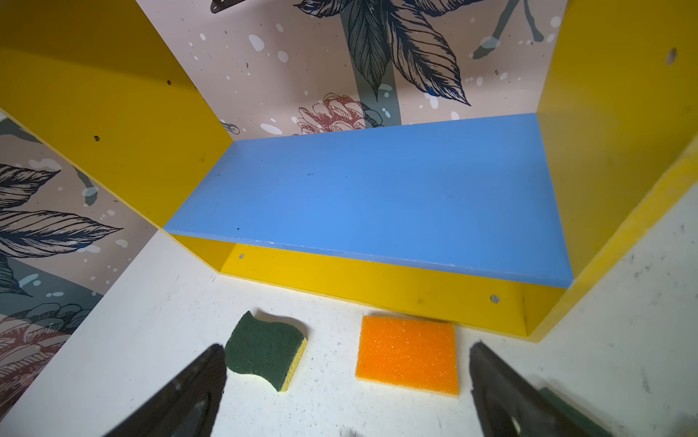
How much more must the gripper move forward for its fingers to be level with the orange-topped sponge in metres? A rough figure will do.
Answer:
0.13
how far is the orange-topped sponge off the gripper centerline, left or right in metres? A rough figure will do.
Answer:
right by 0.07
